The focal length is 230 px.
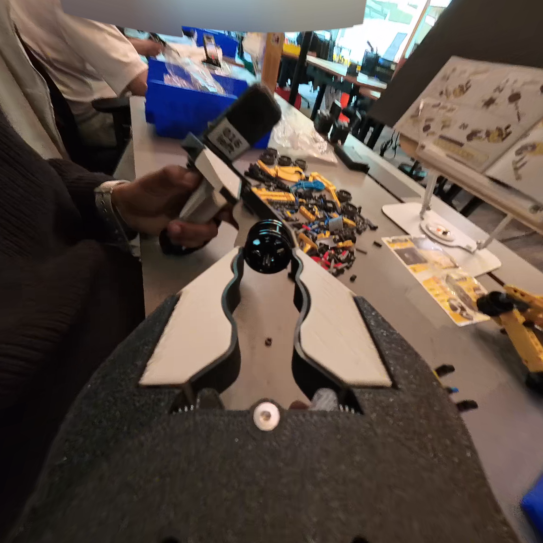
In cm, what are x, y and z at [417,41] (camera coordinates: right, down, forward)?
(291.1, -458.3, 454.9)

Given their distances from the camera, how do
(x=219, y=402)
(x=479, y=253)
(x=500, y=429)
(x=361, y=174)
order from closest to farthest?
(x=219, y=402) → (x=500, y=429) → (x=479, y=253) → (x=361, y=174)

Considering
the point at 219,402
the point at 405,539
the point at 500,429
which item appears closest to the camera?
the point at 405,539

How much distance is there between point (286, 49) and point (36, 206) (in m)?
4.416

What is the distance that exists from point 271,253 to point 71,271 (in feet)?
0.577

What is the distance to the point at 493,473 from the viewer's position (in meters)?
0.208

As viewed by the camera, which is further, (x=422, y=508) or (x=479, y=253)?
(x=479, y=253)

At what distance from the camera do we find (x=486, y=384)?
0.271m

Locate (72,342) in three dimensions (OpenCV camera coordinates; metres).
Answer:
(-0.146, 0.052, 0.167)

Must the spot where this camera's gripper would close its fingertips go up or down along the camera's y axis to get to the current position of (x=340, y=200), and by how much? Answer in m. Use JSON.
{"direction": "up", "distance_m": 0.142}

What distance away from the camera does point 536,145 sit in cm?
30.4

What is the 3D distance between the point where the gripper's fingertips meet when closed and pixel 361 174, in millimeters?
607

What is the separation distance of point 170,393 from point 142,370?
0.48 inches

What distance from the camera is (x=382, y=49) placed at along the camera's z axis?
4.419 metres

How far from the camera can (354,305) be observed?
9.0 centimetres

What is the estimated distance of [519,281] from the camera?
44.5cm

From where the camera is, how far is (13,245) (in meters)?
0.164

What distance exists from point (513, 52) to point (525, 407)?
1.601 feet

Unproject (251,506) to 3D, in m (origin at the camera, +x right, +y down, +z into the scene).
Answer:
(-0.004, 0.041, 0.040)

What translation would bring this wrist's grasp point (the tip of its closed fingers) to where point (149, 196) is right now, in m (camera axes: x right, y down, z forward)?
(-0.129, -0.065, 0.088)

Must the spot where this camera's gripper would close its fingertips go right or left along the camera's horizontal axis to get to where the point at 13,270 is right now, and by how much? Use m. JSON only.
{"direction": "left", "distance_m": 0.178}

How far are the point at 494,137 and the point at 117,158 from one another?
115.7 cm

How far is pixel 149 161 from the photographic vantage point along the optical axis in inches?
17.13

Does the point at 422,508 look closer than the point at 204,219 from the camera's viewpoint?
Yes

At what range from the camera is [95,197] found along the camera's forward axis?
10.11 inches

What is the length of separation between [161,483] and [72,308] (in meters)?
0.187

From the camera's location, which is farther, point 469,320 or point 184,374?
point 469,320
